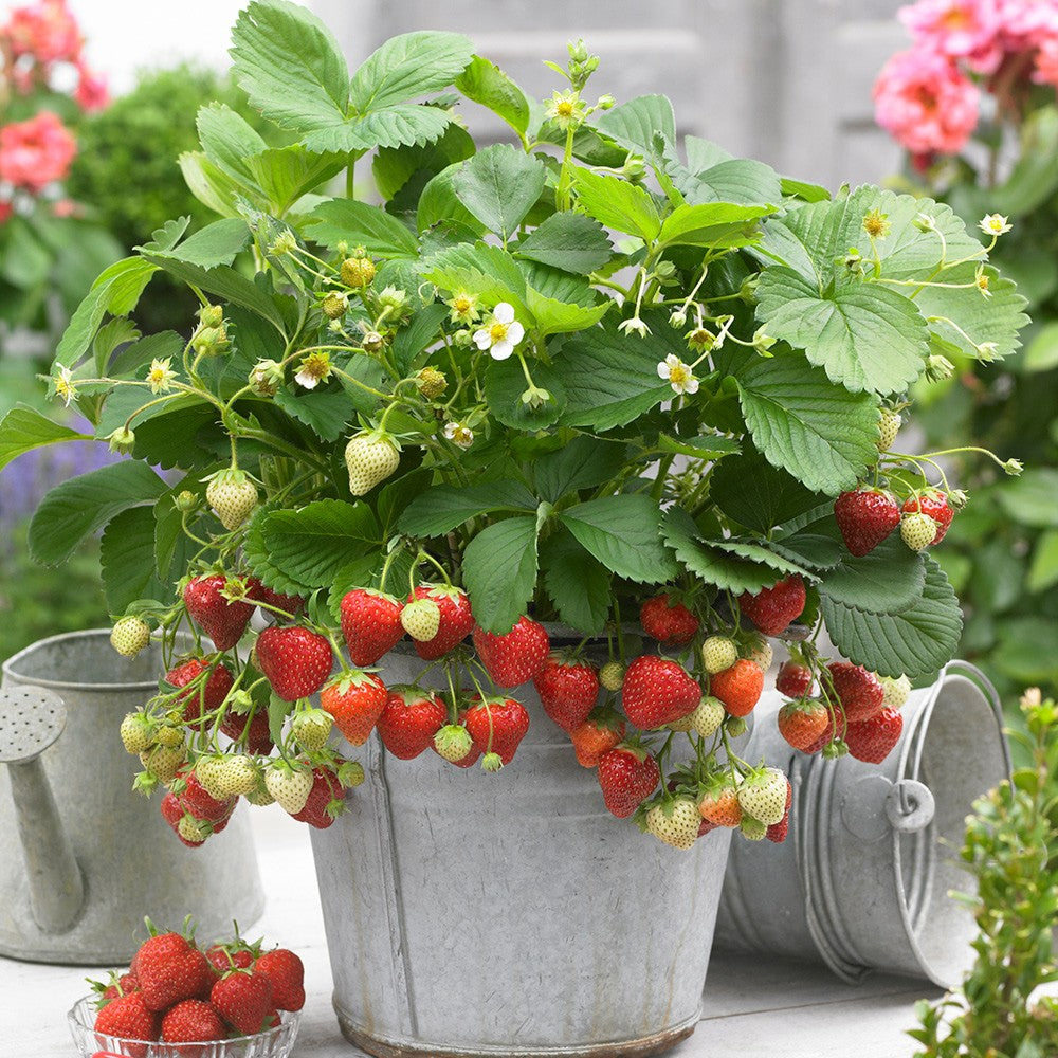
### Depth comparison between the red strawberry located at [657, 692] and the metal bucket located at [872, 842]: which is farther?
The metal bucket.

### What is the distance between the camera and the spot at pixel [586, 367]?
101.4 cm.

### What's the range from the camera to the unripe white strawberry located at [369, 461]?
96.3 cm.

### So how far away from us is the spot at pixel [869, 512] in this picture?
100.8 cm.

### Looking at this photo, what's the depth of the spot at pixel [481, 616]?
97.5 cm.

